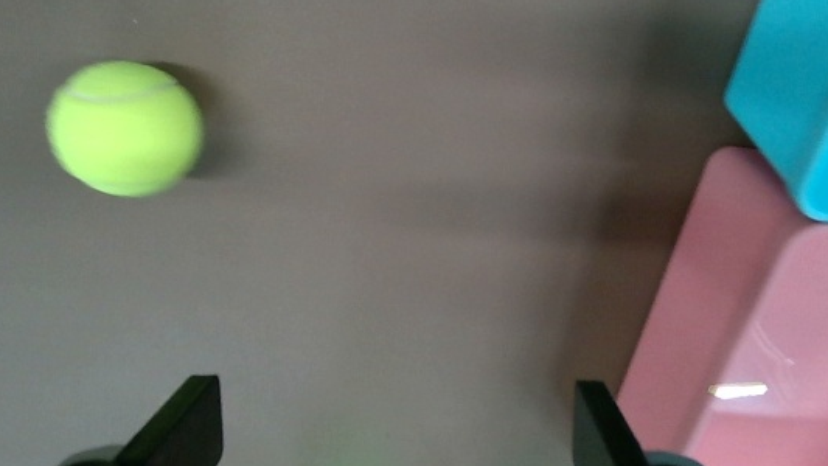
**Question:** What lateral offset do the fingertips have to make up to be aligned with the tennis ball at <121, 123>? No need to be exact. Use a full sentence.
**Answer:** Centering the tool tip on the tennis ball at <121, 123> calls for a sideways translation of 14 cm left.

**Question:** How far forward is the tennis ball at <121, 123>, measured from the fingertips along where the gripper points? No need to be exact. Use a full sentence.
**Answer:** The approach depth from the fingertips to the tennis ball at <121, 123> is about 13 cm.

